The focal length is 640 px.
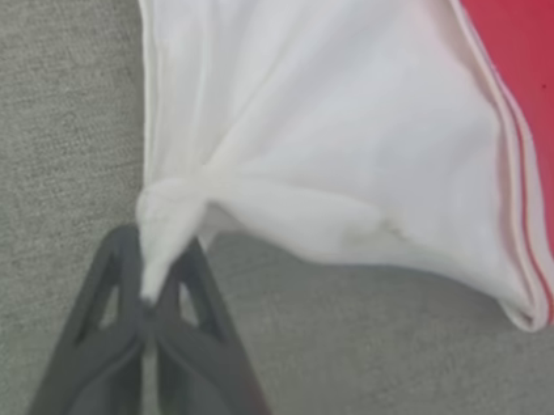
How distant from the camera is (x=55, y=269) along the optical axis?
0.476ft

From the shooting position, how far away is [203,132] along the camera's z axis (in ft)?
0.417

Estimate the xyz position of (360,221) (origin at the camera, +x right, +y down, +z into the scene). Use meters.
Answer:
(0.017, 0.003, 0.137)

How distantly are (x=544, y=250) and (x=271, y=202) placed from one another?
0.091 m

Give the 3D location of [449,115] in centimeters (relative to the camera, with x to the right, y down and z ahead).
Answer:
(4.3, -2.3, 17.0)

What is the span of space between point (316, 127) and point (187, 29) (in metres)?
0.036

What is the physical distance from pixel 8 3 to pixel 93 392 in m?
0.124

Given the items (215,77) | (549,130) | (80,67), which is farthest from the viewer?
(549,130)

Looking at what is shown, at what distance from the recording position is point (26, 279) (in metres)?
0.142

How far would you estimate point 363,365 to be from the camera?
0.166 m

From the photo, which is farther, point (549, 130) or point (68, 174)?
point (549, 130)

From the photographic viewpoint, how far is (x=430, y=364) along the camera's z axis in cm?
17.2

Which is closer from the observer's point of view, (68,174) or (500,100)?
(68,174)

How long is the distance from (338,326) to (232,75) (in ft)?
0.228

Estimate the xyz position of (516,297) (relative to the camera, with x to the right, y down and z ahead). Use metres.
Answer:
(0.060, 0.023, 0.175)

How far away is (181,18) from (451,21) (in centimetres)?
8.1

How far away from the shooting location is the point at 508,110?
0.181m

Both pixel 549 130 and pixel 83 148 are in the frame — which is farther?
pixel 549 130

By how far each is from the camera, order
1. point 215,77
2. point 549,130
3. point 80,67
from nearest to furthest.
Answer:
point 215,77
point 80,67
point 549,130

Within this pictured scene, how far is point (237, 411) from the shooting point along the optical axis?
0.224ft

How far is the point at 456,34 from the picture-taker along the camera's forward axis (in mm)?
182

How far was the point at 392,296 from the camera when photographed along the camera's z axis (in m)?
0.173

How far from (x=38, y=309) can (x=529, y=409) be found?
0.129 meters
